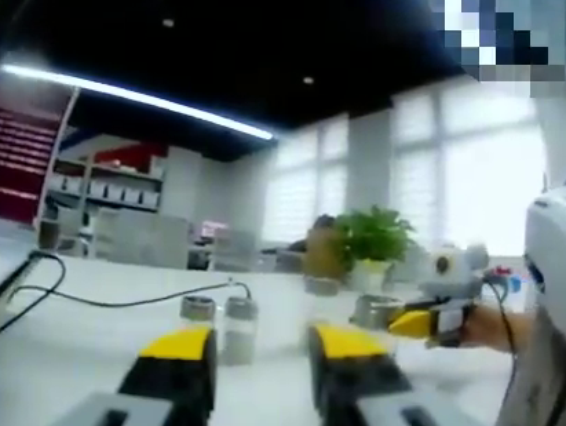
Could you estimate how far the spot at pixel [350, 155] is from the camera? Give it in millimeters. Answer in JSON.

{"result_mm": 3551}

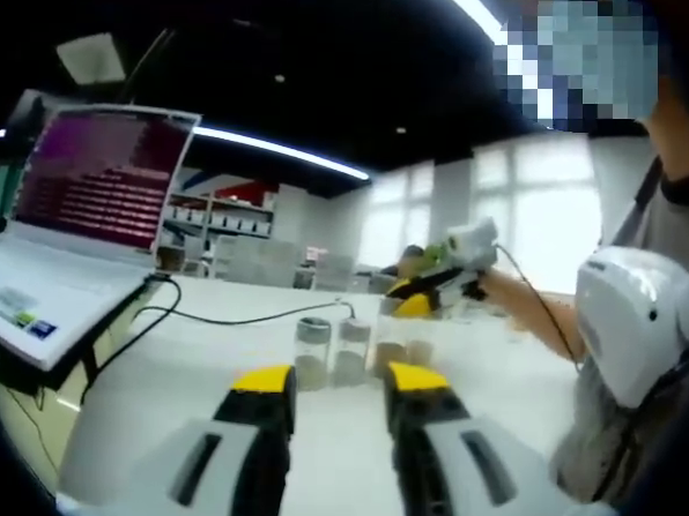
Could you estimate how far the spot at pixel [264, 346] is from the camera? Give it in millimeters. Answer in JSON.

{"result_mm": 394}

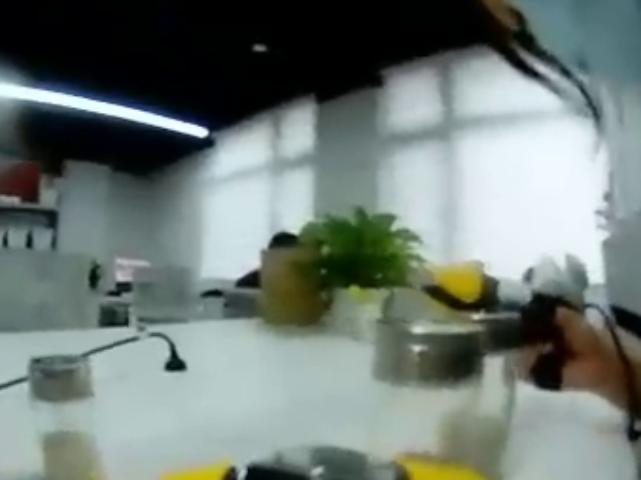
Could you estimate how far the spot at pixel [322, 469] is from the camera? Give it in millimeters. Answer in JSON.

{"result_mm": 97}

